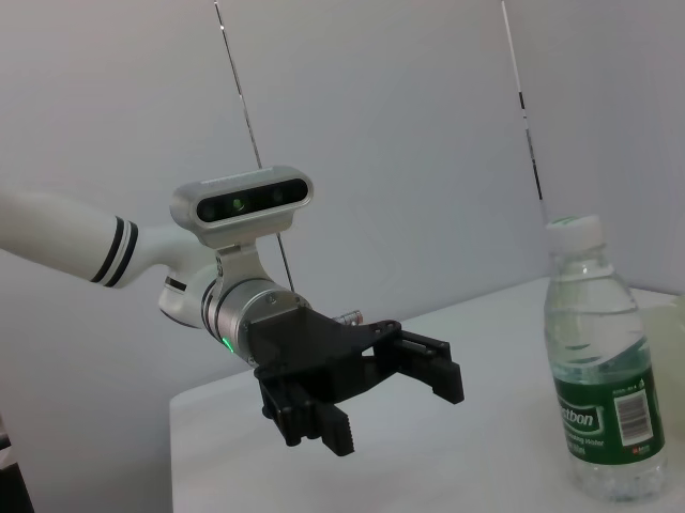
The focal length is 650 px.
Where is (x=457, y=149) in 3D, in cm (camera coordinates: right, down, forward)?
(15.6, -15.8, 93.8)

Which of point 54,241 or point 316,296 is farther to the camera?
point 316,296

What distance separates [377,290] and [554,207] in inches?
11.36

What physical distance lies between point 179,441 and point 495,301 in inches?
18.82

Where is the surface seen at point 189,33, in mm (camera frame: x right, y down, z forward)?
(-202, -285, 828)

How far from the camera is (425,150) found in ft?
3.038

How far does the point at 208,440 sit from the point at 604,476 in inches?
15.97

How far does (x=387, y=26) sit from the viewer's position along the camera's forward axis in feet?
2.917

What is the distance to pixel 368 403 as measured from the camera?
663 mm

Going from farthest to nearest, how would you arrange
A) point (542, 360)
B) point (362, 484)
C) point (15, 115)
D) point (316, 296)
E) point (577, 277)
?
point (316, 296) > point (15, 115) > point (542, 360) > point (362, 484) > point (577, 277)

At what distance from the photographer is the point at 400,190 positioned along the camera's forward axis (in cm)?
92.4

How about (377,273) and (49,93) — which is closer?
(49,93)

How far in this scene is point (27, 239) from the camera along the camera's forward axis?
1.659 feet

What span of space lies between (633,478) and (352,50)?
66.0 cm

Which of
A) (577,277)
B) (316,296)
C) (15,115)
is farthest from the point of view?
(316,296)

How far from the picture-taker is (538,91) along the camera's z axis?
91.1 centimetres

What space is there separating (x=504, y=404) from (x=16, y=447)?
0.612 m

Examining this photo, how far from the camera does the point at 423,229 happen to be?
0.940 m

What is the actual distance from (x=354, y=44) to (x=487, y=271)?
38.1 cm

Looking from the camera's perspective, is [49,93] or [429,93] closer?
[49,93]

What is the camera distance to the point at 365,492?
0.491 m

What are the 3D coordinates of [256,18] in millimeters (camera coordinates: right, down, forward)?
(-121, -310, 845)

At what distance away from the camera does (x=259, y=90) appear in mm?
858
